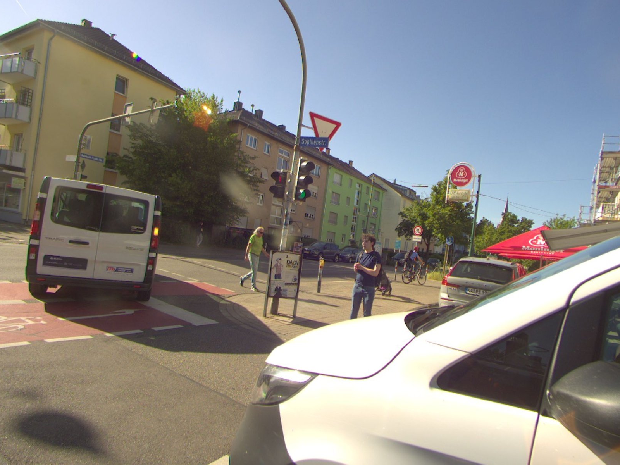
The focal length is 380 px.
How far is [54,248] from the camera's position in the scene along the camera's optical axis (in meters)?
6.03

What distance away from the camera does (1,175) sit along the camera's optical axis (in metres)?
25.7

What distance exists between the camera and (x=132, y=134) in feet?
86.8

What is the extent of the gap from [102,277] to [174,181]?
1822 centimetres

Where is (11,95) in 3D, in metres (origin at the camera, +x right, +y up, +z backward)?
(-20.40, 8.90, -27.21)

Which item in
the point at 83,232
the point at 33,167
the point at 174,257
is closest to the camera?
the point at 83,232

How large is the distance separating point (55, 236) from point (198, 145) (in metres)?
19.8

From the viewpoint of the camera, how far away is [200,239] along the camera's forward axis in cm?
2563

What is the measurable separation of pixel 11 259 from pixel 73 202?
256 cm

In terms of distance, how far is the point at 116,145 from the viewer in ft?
95.9

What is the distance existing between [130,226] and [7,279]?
3069mm

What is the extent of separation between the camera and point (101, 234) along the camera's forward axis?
247 inches

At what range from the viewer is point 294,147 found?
307 inches

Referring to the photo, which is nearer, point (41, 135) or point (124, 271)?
point (124, 271)

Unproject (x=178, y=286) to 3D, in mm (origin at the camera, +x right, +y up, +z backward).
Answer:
(-3288, -1297, -9629)

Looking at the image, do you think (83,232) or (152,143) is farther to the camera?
(152,143)

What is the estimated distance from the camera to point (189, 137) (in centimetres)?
2678

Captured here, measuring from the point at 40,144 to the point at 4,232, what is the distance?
8818 millimetres

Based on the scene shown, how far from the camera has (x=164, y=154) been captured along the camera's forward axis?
24051 mm

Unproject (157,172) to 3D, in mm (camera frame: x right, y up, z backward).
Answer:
(-9910, 3704, -25229)

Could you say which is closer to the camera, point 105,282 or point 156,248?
point 105,282

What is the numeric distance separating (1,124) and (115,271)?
2790cm

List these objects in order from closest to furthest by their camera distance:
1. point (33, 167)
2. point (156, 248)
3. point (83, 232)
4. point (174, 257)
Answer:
point (83, 232) < point (156, 248) < point (174, 257) < point (33, 167)
